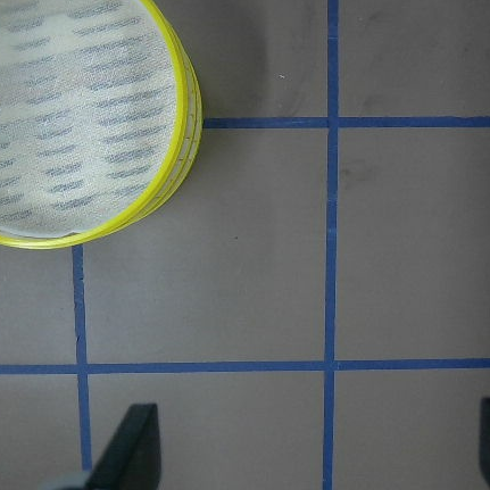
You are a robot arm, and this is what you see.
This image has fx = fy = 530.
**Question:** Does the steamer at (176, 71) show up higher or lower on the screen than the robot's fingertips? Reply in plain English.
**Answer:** In the 2D image, the steamer at (176, 71) appears higher than the robot's fingertips.

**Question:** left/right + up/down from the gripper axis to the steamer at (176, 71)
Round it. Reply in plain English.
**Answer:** For the TCP to aim directly at the steamer at (176, 71), the required in-plane correction is 8 centimeters to the left and 14 centimeters up.

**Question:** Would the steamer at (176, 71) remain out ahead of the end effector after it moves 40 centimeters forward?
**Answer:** no

